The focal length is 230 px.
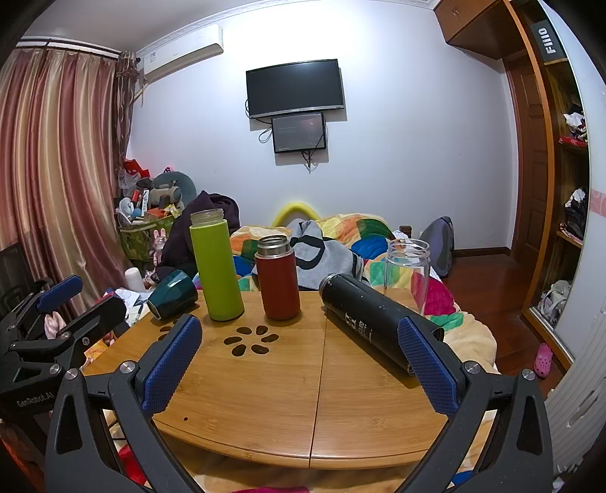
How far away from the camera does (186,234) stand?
103.5cm

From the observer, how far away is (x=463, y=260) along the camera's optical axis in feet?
5.811

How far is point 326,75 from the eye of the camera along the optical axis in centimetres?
140.2

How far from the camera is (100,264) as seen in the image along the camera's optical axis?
4.508ft

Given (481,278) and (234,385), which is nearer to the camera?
(234,385)

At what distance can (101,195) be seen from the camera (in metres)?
1.416

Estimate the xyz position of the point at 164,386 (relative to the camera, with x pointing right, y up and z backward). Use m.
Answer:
(-0.051, -0.051, -0.068)

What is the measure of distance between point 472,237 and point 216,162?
2.405 m

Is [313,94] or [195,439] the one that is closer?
[195,439]

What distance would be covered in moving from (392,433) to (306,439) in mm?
81

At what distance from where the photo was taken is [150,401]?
5.6 cm

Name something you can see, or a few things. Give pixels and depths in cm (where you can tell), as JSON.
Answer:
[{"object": "dark green cup", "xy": [172, 294], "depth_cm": 37.5}, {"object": "clear glass jar", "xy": [406, 271]}, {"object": "wardrobe", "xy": [560, 190]}, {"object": "black flask", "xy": [370, 322], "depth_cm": 26.2}, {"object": "round wooden table", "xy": [265, 387], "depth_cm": 23.2}, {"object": "colourful quilt", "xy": [370, 246], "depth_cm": 87.3}]

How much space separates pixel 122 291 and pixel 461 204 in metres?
2.437

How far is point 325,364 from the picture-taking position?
0.263 metres

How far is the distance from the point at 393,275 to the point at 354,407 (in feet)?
0.586

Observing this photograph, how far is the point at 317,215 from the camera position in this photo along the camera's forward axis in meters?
1.879

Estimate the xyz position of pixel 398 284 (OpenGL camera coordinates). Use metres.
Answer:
(0.136, -0.044, -0.295)

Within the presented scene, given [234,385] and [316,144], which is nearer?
[234,385]
